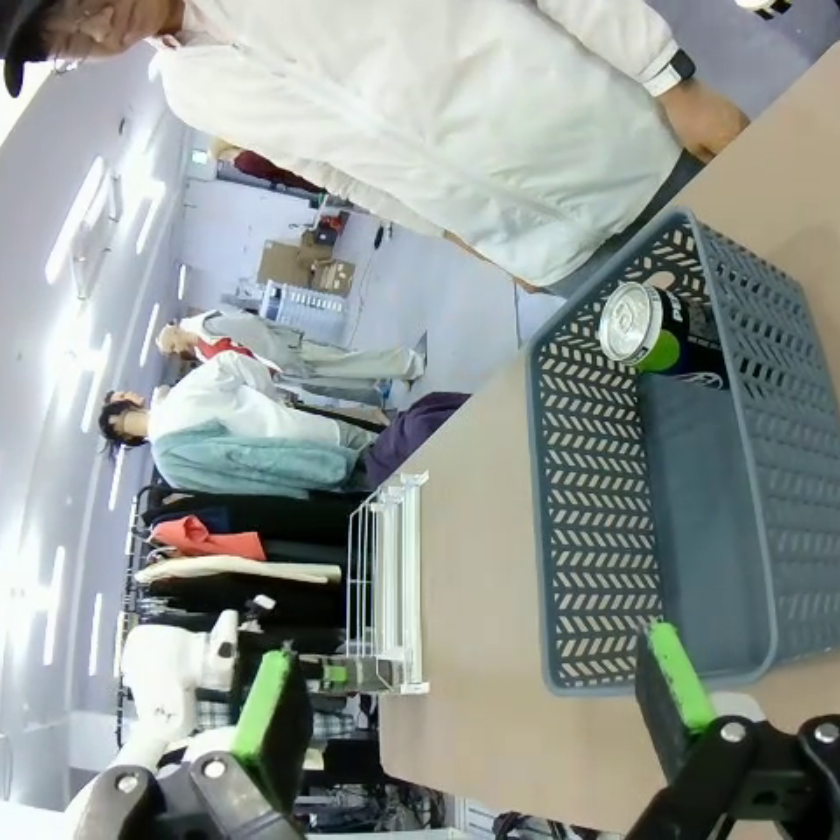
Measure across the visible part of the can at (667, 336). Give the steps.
Actual size ~ 6.0 cm
Edge pixels: (660, 374), (676, 297)
Size in the image = sqrt((676 - 660)**2 + (374 - 297)**2) = 79 px
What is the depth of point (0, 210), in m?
2.736
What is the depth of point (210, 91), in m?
0.609
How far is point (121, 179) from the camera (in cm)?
424.1
